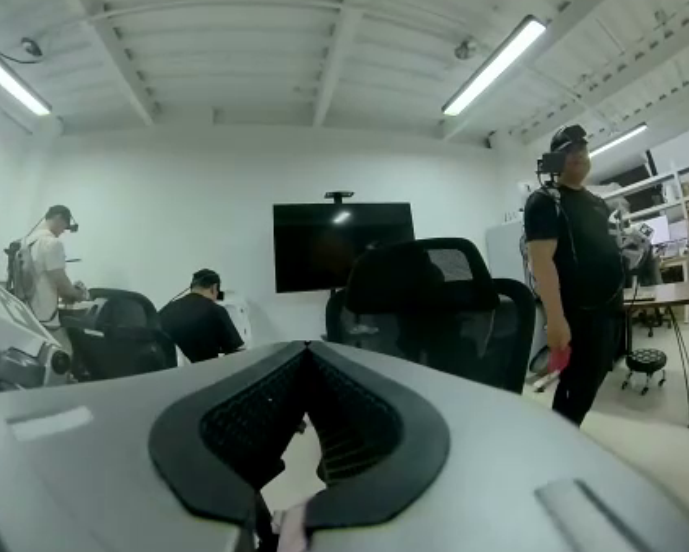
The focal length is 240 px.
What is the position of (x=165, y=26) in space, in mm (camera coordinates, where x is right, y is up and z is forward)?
(-1264, 1754, 918)

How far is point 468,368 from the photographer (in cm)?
50.5

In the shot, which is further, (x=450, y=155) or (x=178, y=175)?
(x=450, y=155)

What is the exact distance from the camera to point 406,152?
8.829 ft

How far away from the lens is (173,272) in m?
1.975

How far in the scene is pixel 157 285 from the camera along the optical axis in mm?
1930

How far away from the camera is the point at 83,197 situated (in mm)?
1650

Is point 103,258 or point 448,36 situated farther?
point 103,258

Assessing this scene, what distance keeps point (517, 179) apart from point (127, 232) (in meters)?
4.866

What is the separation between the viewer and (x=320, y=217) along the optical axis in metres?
1.950

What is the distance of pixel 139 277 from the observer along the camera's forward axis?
1.879m

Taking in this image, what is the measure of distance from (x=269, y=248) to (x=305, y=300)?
23.46 inches

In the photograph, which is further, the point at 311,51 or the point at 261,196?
the point at 261,196

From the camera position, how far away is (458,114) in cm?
247.3

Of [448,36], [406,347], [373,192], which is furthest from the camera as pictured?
[373,192]

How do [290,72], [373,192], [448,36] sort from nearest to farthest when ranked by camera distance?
1. [448,36]
2. [290,72]
3. [373,192]

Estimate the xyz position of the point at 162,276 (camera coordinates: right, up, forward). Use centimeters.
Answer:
(-167.8, -6.1, 194.4)

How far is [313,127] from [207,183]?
1.298 metres

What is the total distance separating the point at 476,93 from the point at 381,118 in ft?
4.081

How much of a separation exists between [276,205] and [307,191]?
1.952 ft

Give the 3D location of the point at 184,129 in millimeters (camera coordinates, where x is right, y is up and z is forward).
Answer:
(-1661, 1491, 1948)

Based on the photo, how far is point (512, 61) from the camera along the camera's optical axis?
3.998 ft

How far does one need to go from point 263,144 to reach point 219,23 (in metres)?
1.239
